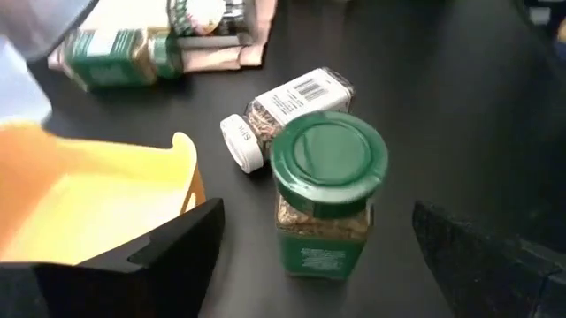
If I'm looking through this camera, how far away is the surface at x=455, y=148 (m)? Return JSON.
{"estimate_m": 0.242}
Give me the range from the camera to the white labelled bottle at pixel x=287, y=106. I need it in m. Return JSON.
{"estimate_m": 0.217}
Looking at this photo, what's the depth of the upright green-lidded jar at pixel x=325, y=199 (m)? Return JSON.
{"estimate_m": 0.099}
How far is the surface at x=386, y=288 from where the picture was taken (m)? Return JSON.
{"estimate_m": 0.180}
What's the z-distance of the surface at x=240, y=173 from the camera (m)? Return JSON.
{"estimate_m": 0.235}
Which of the surface at x=265, y=97 and the surface at x=173, y=40 is at the front, depth-wise? Return JSON.
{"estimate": "surface at x=265, y=97"}
Which object, the surface at x=129, y=305 or the surface at x=340, y=156, has more distance to the camera? Return JSON.
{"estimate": "surface at x=340, y=156"}
